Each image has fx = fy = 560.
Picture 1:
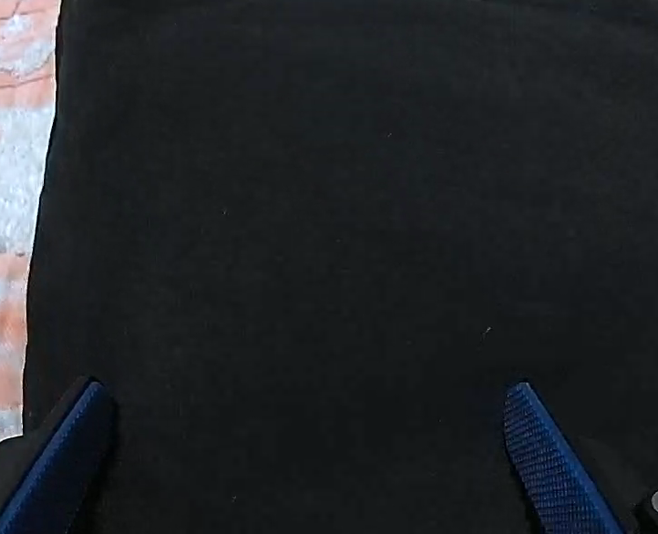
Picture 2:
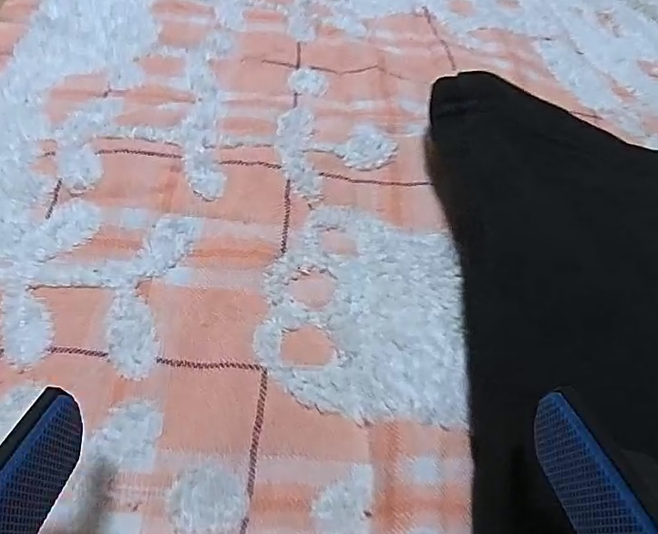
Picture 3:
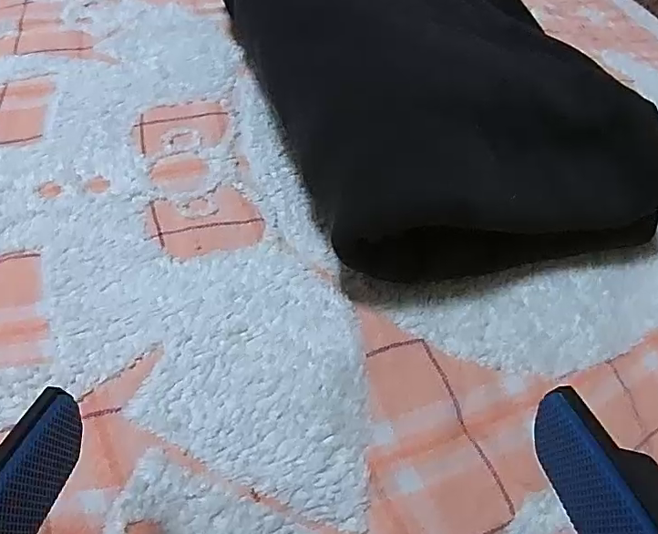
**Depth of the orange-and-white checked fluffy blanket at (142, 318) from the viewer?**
Approx. 19.3 centimetres

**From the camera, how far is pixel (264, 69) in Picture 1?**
Approx. 15.9 centimetres

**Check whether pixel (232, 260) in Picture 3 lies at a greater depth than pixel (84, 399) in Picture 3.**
Yep

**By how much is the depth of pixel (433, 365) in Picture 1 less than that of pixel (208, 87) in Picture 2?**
10.1 centimetres

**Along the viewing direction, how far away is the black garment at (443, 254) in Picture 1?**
Approx. 13.0 centimetres

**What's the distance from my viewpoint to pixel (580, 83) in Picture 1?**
Approx. 17.5 centimetres

